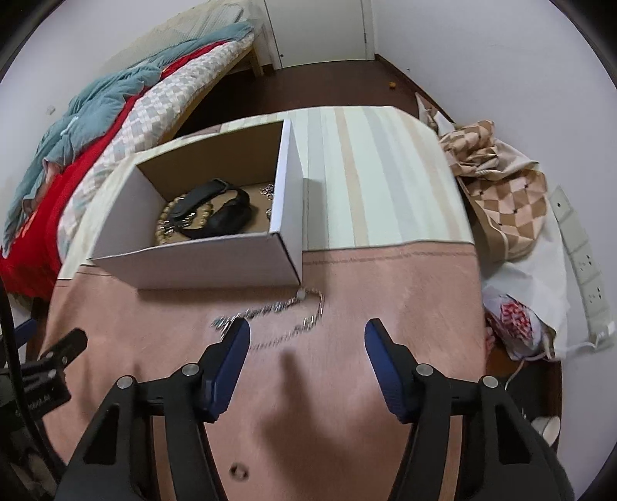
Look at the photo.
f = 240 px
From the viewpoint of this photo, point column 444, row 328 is 0.15 m away.
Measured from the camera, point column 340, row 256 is 0.19 m away.
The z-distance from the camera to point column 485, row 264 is 0.49 m.
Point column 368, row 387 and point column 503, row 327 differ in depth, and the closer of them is point column 368, row 387.
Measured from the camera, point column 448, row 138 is 0.50 m away.
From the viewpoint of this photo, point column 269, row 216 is 0.21 m away.
